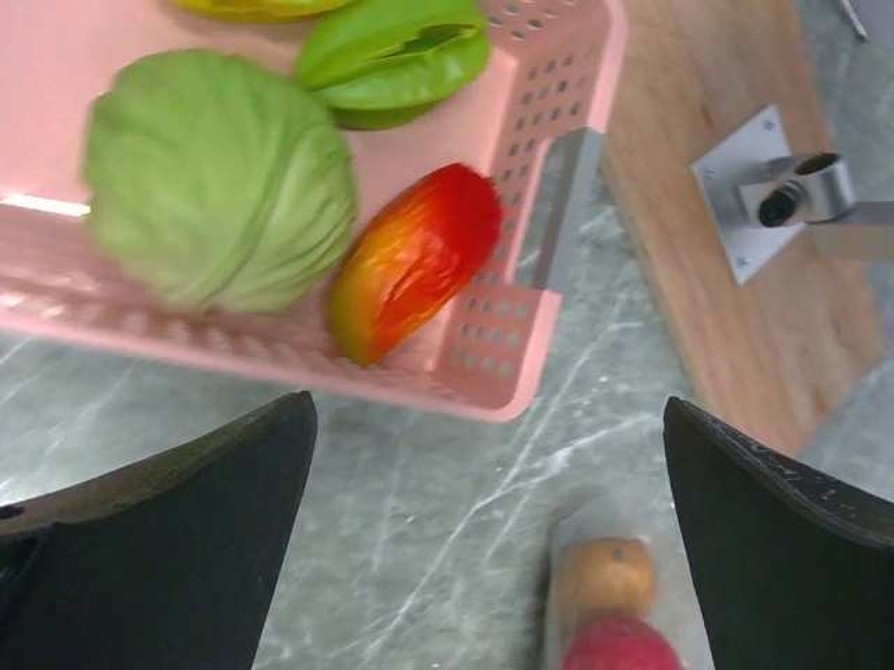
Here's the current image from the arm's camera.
Between the wooden board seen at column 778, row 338 and the basket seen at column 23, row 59, the end effector is closest to the basket.
The forward offset of the green cabbage seen at column 215, row 166 from the gripper's fingertips along the approach axis is 3.7 inches.
In the pointing direction, the distance still to close between the jaws and the metal bracket seen at column 755, row 145 is 12.2 inches.
The side offset from the fingertips to the metal bracket seen at column 755, row 145 works out to 7.2 inches right.
